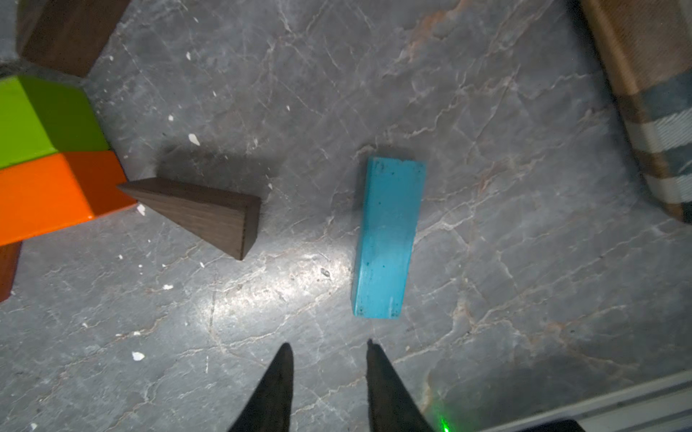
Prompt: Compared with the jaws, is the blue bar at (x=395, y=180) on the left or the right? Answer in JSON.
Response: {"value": "right"}

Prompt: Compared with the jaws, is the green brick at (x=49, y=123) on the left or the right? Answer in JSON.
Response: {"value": "left"}

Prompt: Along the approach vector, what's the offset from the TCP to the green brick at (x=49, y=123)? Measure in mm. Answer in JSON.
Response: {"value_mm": 45}

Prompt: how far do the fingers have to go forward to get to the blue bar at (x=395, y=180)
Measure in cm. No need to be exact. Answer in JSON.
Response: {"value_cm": 6}

